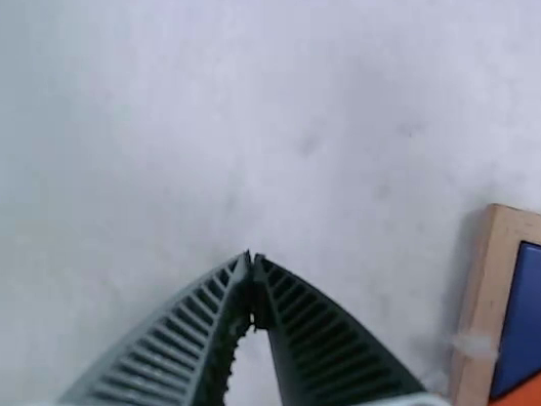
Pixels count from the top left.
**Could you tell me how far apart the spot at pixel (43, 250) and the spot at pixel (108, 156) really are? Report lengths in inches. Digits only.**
1.5

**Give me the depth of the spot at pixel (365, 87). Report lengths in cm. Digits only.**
15.5

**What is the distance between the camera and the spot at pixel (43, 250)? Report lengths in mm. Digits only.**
154

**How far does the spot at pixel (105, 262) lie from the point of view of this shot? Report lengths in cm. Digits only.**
15.3

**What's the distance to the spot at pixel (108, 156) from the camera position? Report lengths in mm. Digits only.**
155

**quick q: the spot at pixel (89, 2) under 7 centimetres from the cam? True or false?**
False.

